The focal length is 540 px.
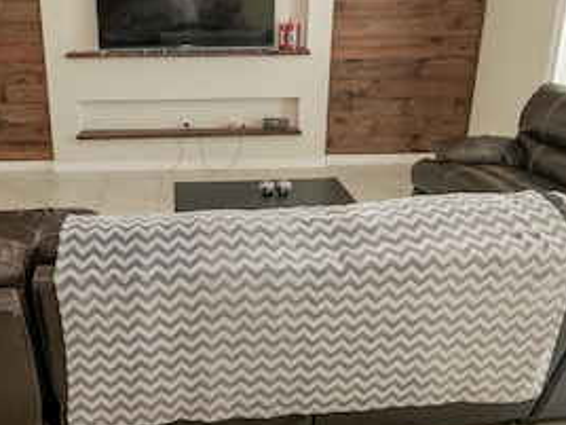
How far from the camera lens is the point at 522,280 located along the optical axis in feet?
4.93

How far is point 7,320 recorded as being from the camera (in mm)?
1168

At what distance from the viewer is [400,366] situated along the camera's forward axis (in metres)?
1.56

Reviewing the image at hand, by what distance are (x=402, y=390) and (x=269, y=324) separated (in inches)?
18.2

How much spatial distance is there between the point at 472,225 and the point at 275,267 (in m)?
0.53

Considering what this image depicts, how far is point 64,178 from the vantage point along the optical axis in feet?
13.4

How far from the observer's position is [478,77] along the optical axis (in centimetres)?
455

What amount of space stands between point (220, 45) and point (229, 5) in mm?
301

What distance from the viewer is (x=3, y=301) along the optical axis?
45.6 inches

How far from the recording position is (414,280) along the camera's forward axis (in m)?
1.44

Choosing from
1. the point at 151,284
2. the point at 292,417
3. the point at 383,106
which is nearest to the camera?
the point at 151,284

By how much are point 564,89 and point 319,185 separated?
1477mm

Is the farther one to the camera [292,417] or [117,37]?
[117,37]

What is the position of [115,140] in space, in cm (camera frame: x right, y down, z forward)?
(-138, -58, 416)

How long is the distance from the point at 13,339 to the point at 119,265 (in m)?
0.30

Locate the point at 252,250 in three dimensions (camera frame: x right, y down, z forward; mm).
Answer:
(-88, 90, 1342)

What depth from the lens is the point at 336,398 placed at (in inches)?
62.1

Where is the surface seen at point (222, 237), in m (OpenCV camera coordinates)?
(-0.16, 0.06, 1.34)

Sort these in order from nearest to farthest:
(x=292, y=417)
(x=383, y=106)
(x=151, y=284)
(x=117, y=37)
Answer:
(x=151, y=284)
(x=292, y=417)
(x=117, y=37)
(x=383, y=106)

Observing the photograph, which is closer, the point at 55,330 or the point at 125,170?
the point at 55,330

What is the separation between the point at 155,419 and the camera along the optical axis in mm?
1470

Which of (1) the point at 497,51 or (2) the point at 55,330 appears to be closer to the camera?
(2) the point at 55,330

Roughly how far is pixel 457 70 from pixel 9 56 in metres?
3.54
